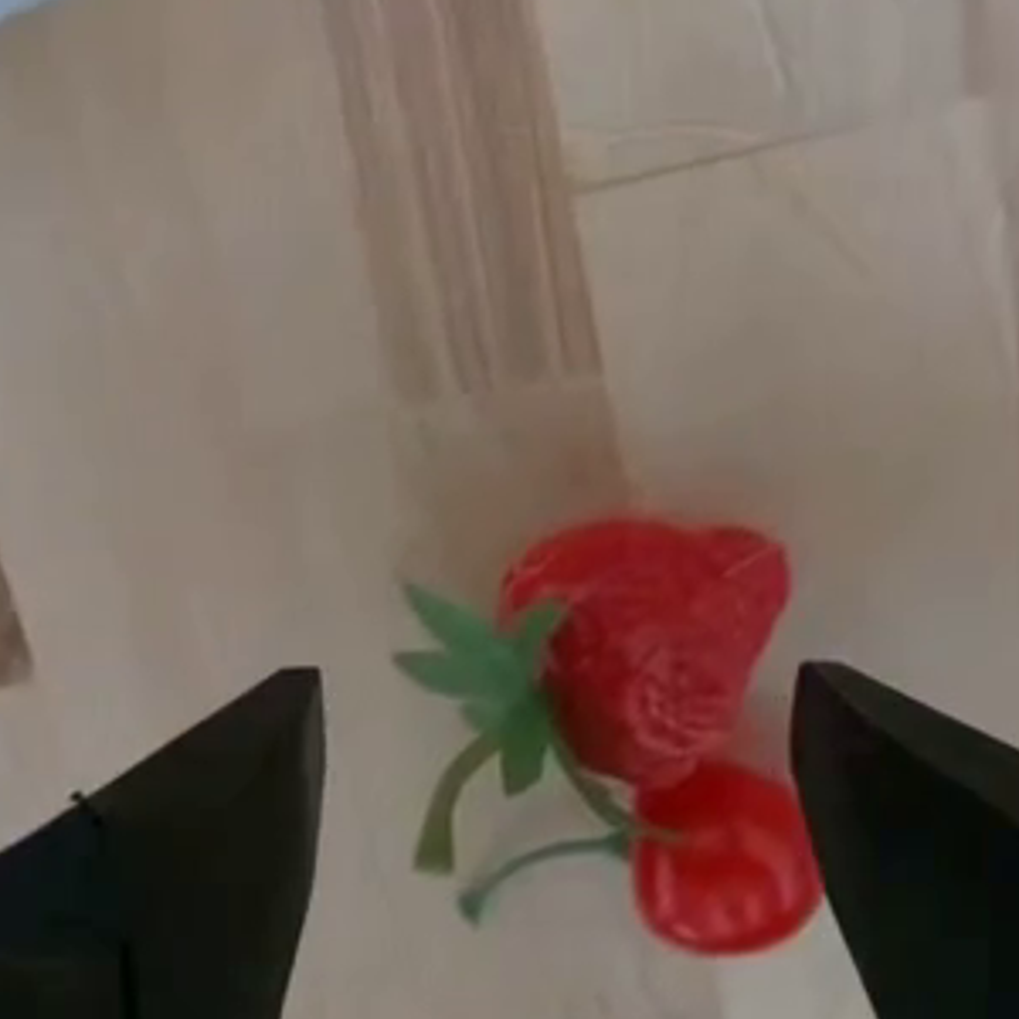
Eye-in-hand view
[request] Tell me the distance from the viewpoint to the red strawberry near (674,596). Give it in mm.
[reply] ~131 mm
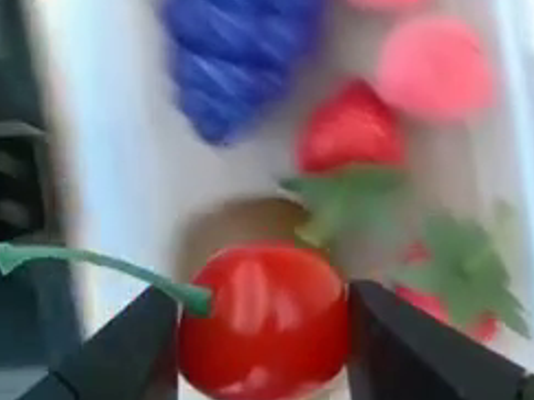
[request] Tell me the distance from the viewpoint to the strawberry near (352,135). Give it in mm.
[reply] ~194 mm
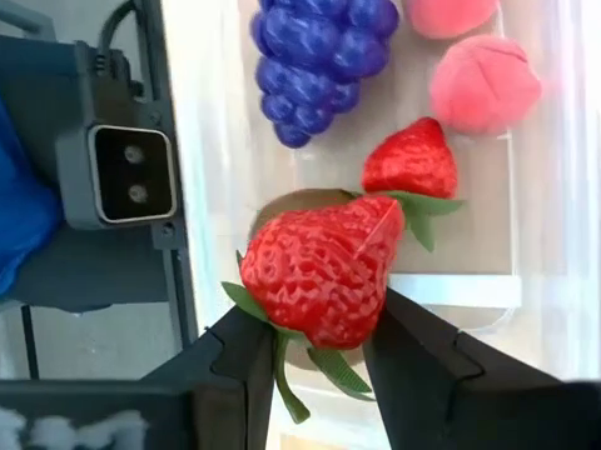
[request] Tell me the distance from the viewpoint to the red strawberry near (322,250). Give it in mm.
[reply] ~80 mm
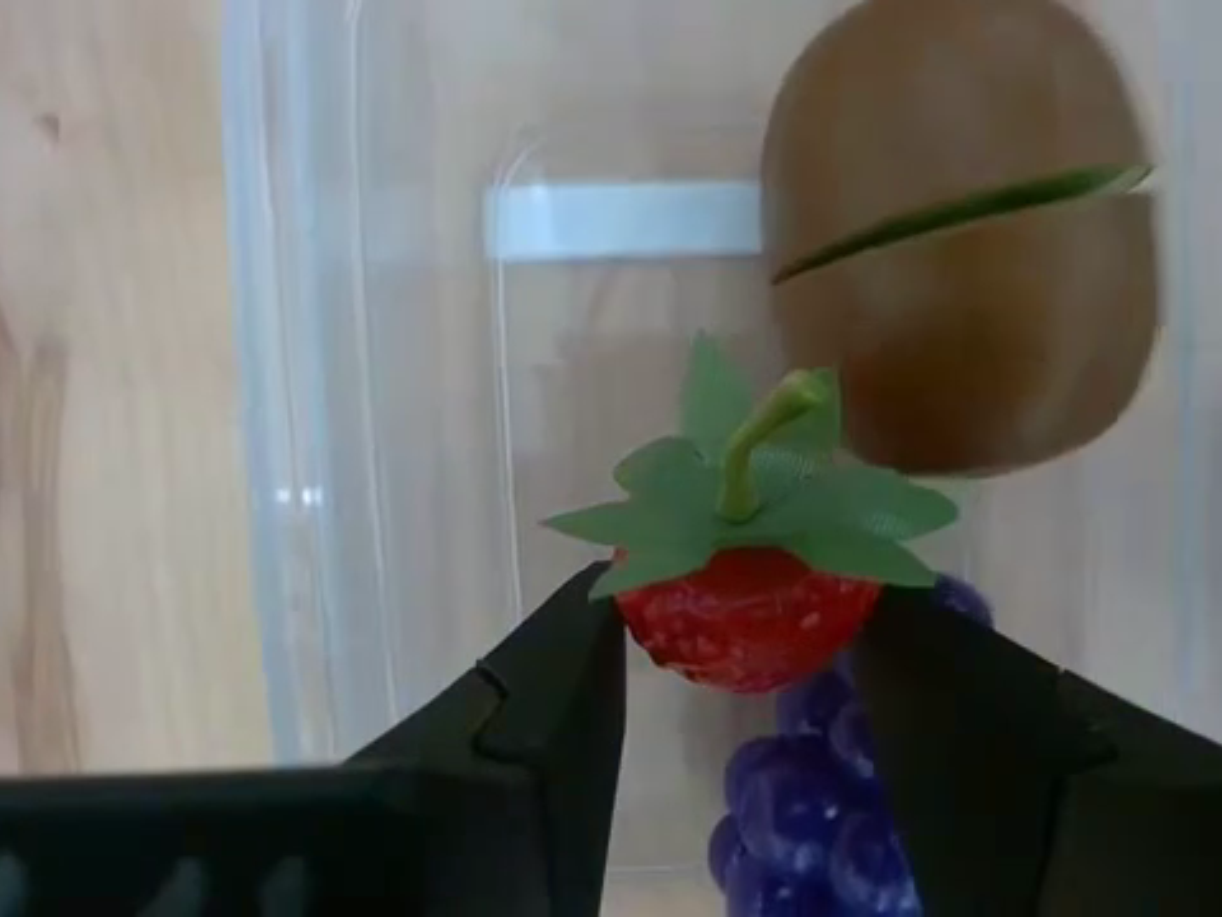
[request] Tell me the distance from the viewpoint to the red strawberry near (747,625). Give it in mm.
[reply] ~87 mm
